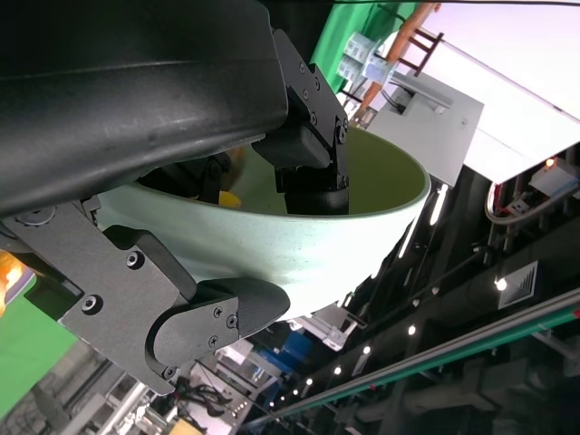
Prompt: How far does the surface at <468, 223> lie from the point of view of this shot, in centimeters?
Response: 552 cm

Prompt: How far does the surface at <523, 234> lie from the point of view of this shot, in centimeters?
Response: 466 cm

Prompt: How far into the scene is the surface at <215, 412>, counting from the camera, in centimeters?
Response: 542 cm

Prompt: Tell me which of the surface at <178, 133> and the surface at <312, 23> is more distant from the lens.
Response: The surface at <312, 23>

